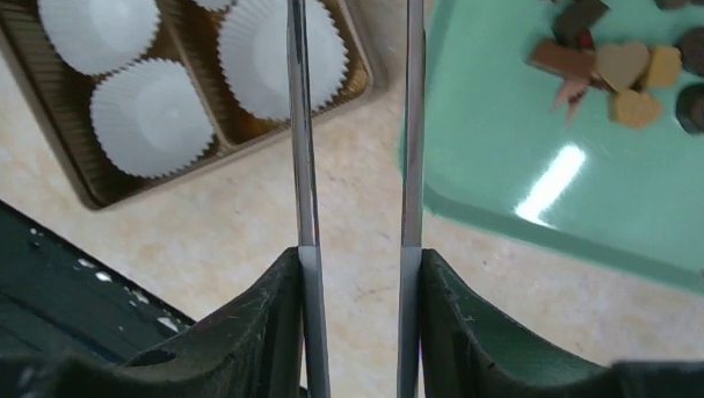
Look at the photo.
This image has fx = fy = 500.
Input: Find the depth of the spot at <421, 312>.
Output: about 12.9cm
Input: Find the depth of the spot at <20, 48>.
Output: about 30.9cm
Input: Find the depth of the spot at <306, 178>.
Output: about 14.2cm
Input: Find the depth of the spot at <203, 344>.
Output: about 8.0cm
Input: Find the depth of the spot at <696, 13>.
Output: about 27.5cm
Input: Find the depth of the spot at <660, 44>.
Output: about 28.2cm
